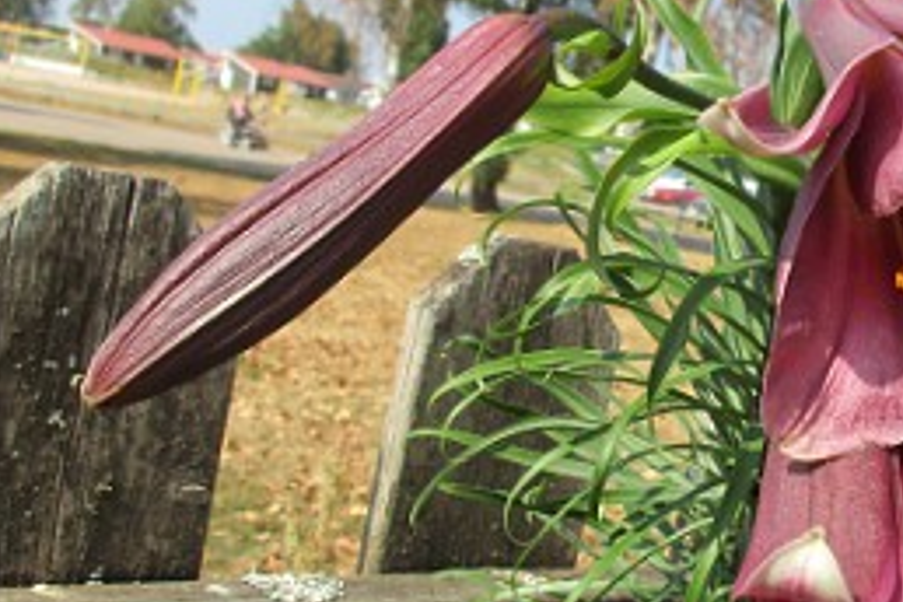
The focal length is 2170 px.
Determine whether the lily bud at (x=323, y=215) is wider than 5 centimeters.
no
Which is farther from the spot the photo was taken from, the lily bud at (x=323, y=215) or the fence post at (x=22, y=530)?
fence post
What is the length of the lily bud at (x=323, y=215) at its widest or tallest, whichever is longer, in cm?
14.3
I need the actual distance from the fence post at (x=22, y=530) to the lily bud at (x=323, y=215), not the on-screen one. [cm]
35.7
